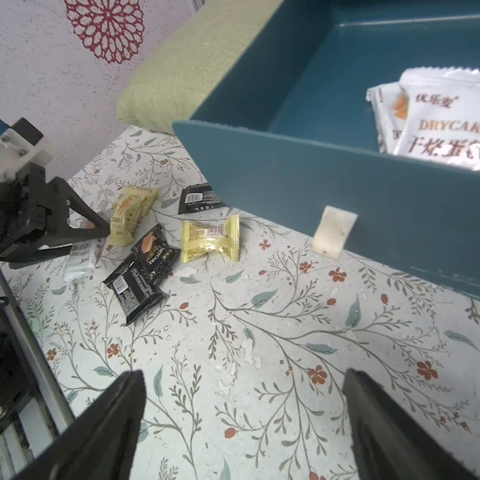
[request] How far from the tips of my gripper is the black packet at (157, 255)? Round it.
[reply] Approximately 29 centimeters
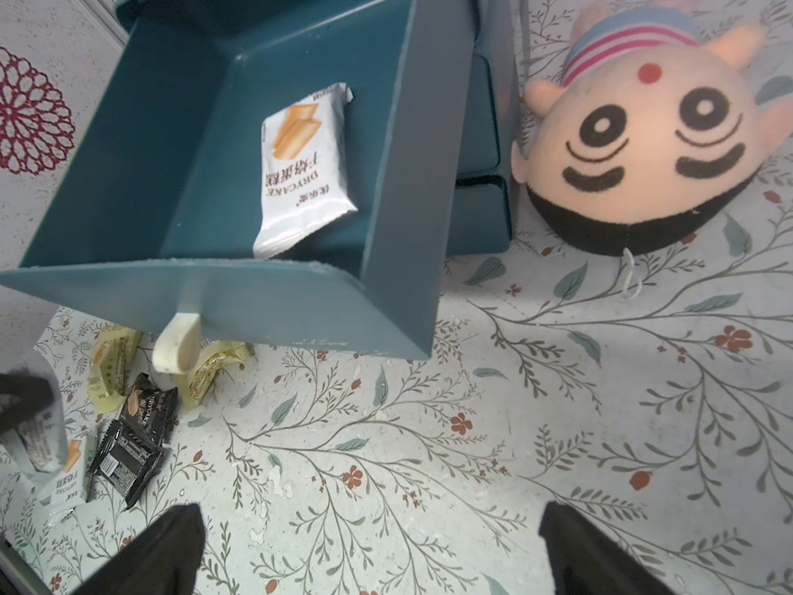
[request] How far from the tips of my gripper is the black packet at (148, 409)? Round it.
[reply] Approximately 36 centimeters
